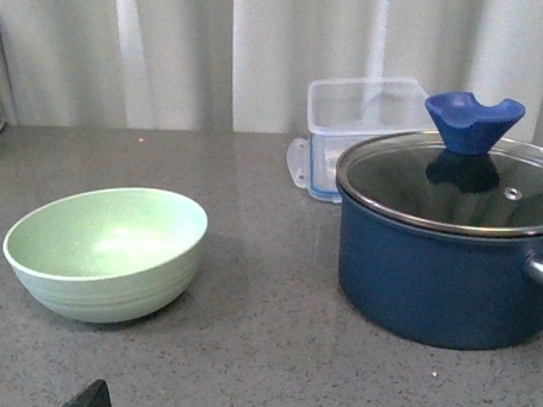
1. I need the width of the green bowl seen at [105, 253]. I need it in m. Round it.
0.12 m
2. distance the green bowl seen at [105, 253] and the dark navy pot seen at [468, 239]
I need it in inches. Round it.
11 in
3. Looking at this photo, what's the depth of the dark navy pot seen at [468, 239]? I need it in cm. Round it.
31 cm
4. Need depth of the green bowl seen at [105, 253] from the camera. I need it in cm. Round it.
43 cm
